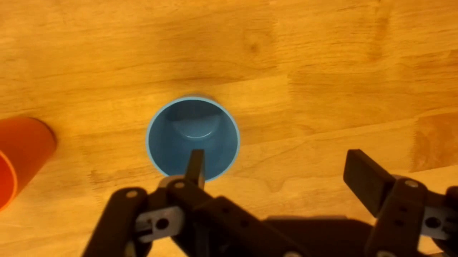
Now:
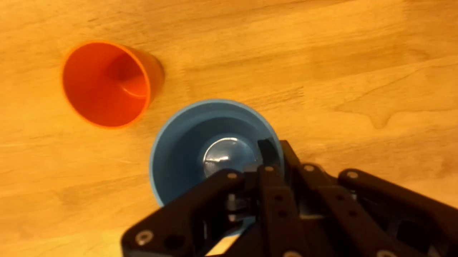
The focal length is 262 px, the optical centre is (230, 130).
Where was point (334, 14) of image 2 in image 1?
[228, 91]
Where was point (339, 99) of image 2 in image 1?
[236, 166]
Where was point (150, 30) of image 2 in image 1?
[39, 96]
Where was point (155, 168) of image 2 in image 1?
moved
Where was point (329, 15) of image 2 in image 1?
[223, 92]
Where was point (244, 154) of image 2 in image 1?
hidden
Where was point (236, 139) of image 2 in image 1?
hidden
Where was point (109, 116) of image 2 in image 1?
out of view
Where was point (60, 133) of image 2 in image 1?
out of view
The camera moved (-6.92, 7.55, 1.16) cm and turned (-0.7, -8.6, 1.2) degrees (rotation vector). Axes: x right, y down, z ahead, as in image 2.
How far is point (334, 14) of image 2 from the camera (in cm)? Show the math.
In image 1: (228, 91)
Lens distortion: small
With the camera's turn undone = (228, 91) rotated by (0.7, 8.6, -1.2) degrees = (267, 87)
Disparity in y = 87 - 14 = 73 px
Pixels from centre = 87 - 130 = -43 px
Depth = (focal length × move down - pixels from centre × move ahead) / disparity = (262 × 7.55 - (-43) × 1.16) / 73 = (1978.1 - (-49.88)) / 73 = 2027.98 / 73 = 27.8 cm
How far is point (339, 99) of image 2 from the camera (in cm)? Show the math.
In image 1: (236, 166)
Lens distortion: small
With the camera's turn undone = (236, 166) rotated by (0.7, 8.6, -1.2) degrees = (276, 163)
Disparity in y = 163 - 99 = 64 px
Pixels from centre = 163 - 130 = 33 px
Depth = (focal length × move down - pixels from centre × move ahead) / disparity = (262 × 7.55 - 33 × 1.16) / 64 = (1978.1 - 38.28) / 64 = 1939.82 / 64 = 30.3 cm
